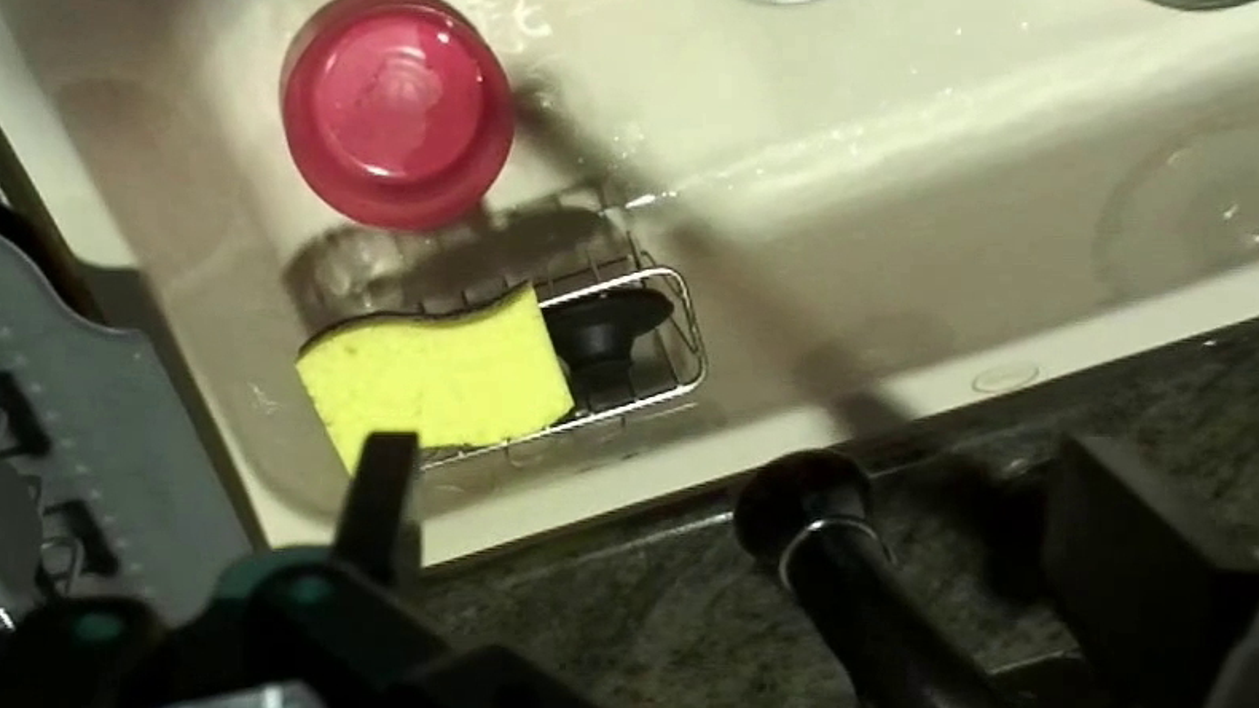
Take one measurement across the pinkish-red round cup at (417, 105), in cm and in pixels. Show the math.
Real span ~ 12.4 cm
Edge pixels: (284, 128), (509, 91)
Span in the image = sqrt((509 - 284)**2 + (128 - 91)**2) = 228 px
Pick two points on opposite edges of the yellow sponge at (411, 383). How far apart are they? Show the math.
Real span ~ 11.4 cm
Edge pixels: (315, 402), (556, 356)
Span in the image = sqrt((556 - 315)**2 + (402 - 356)**2) = 245 px
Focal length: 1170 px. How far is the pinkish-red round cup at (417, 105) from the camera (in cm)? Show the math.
Depth = focal length * real span / span in the image = 1170 * 12.4 / 228 = 63.6 cm
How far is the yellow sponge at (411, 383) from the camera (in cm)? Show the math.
Depth = focal length * real span / span in the image = 1170 * 11.4 / 245 = 54.4 cm
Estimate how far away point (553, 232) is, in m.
0.692
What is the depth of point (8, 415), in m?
0.448
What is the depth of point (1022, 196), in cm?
64.7
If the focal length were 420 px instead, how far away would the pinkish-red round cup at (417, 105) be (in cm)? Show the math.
Depth = focal length * real span / span in the image = 420 * 12.4 / 228 = 22.8 cm
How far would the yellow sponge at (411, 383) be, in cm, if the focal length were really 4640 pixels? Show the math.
Depth = focal length * real span / span in the image = 4640 * 11.4 / 245 = 215.9 cm
